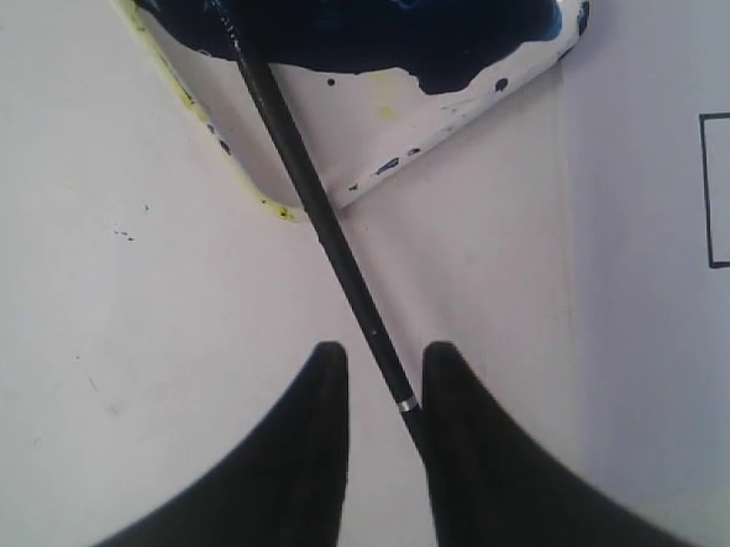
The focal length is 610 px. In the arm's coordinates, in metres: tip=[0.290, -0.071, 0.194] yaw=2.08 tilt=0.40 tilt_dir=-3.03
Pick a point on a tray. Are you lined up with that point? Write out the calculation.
Tray: at (377, 91)
Spot straight below the gripper: (321, 293)
Gap right in the image ~ 0.026 m
Gap up in the image ~ 0.099 m
Image right, in the arm's axes = (cos(yaw), sin(yaw)) = (cos(2.08), sin(2.08)) = (-0.487, 0.873)
Image up, in the arm's axes = (-sin(yaw), cos(yaw)) = (-0.873, -0.487)
Move = gap right * image right + gap up * image up = 0.026 * (-0.487, 0.873) + 0.099 * (-0.873, -0.487) = (-0.099, -0.026) m
Target = tip + move = (0.290, -0.071) + (-0.099, -0.026) = (0.191, -0.097) m
Length of the move = sqrt((-0.099)**2 + (-0.026)**2) = 0.102 m
Lined up (within 0.02 m)? 0.102 >= 0.02, so no
